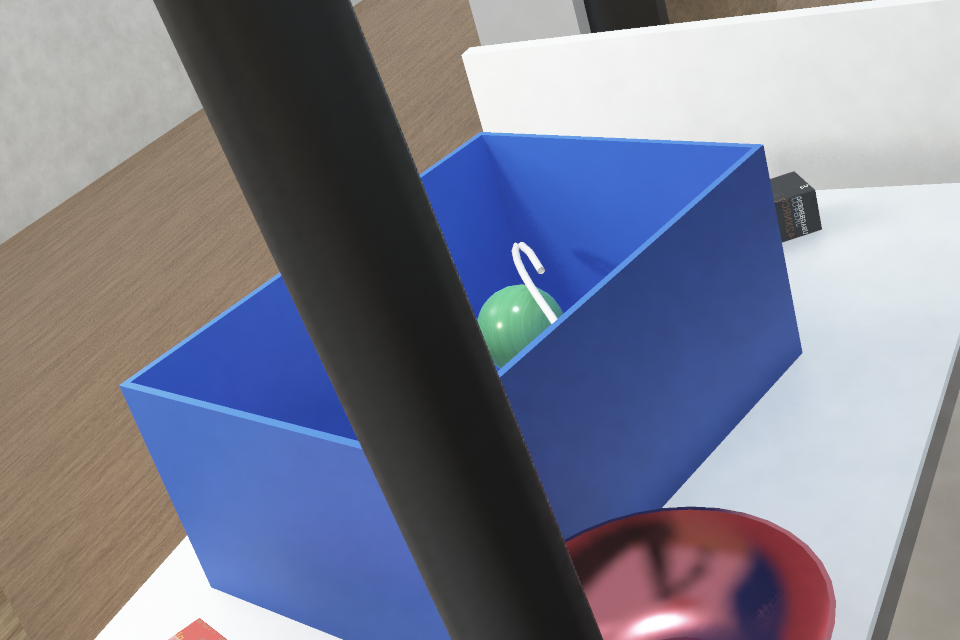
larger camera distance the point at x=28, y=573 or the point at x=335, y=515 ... the point at x=28, y=573
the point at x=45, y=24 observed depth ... 456 cm
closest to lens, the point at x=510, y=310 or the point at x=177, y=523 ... the point at x=510, y=310
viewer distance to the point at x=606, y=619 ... 83 cm
